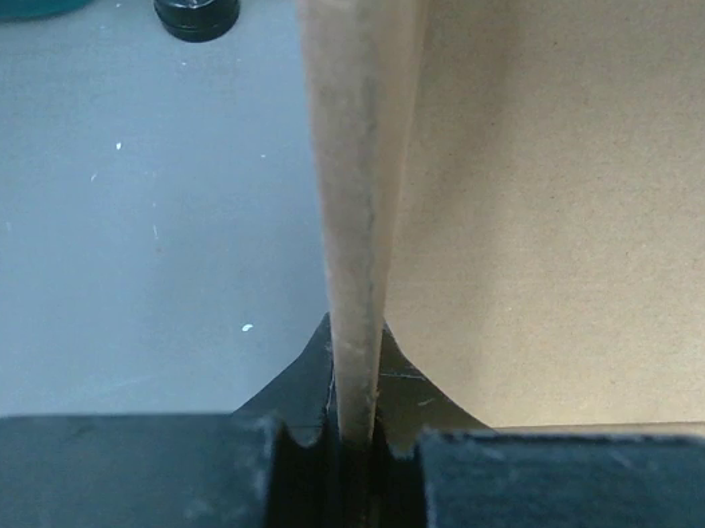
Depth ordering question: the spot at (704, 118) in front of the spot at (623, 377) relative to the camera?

Yes.

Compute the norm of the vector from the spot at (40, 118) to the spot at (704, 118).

Approx. 26.2 cm.

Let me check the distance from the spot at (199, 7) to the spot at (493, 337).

Approx. 19.8 cm.

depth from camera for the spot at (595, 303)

Approx. 16.2 cm.

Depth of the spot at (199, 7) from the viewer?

Approx. 24.0 cm.

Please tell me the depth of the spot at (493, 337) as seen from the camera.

Approx. 17.3 cm.

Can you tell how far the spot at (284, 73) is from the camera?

Approx. 25.0 cm.

